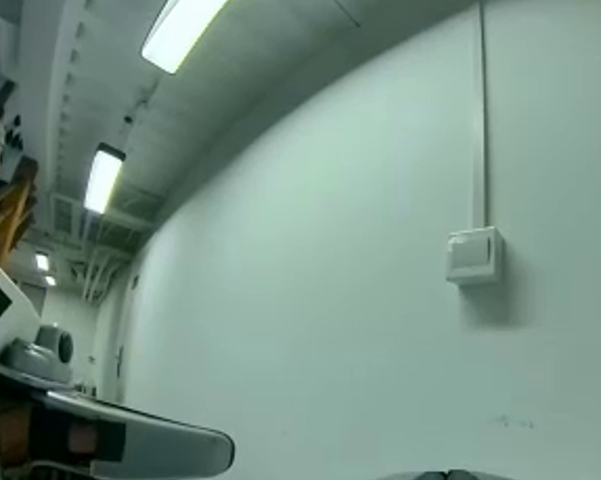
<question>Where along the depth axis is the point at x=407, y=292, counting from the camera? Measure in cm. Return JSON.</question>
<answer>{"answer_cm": 58.6}</answer>
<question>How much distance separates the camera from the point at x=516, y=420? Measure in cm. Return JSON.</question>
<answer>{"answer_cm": 32.6}</answer>
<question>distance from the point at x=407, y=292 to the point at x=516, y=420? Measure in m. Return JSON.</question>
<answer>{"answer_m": 0.318}</answer>
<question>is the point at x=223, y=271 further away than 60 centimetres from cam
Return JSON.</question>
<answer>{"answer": true}</answer>
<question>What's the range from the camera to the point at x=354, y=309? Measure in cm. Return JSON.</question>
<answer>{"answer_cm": 68.9}</answer>
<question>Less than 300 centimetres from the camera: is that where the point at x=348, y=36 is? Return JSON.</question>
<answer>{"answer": true}</answer>
